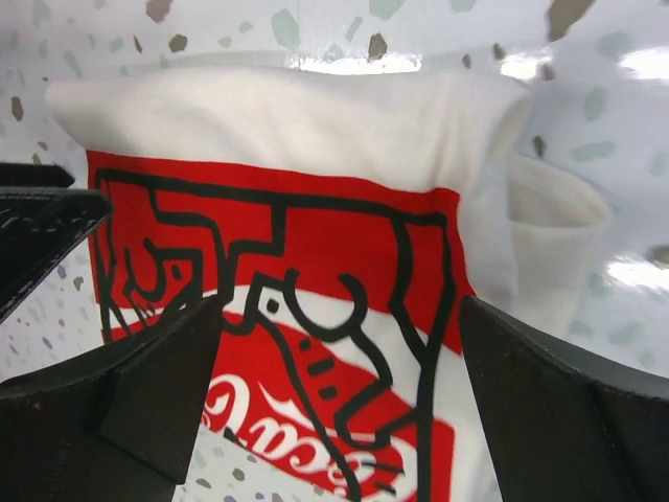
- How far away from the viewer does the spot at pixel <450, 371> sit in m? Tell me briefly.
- 0.165 m, roughly.
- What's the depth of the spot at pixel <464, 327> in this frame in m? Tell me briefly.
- Around 0.143 m.
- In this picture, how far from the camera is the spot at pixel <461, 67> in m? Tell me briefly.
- 0.163 m or so.
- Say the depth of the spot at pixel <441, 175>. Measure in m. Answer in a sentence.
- Its depth is about 0.150 m.
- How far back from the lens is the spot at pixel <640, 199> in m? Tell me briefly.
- Maybe 0.151 m.
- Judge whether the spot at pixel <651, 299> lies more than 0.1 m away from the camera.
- yes
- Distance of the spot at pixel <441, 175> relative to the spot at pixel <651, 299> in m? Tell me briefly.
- Roughly 0.098 m in a straight line.
